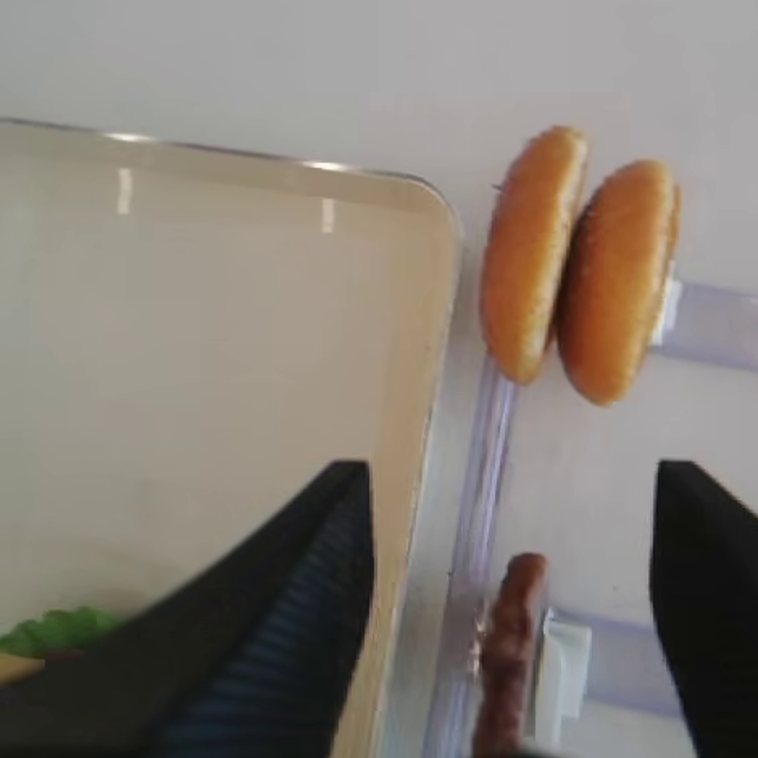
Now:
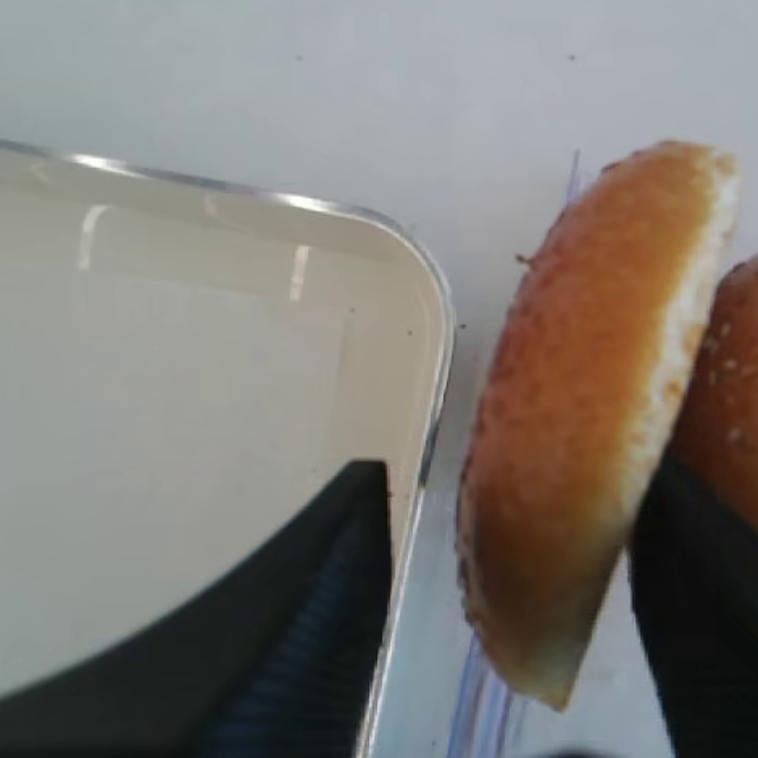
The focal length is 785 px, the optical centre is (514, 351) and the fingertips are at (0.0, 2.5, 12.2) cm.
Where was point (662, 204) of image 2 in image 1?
[553, 153]
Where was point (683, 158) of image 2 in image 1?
[561, 134]
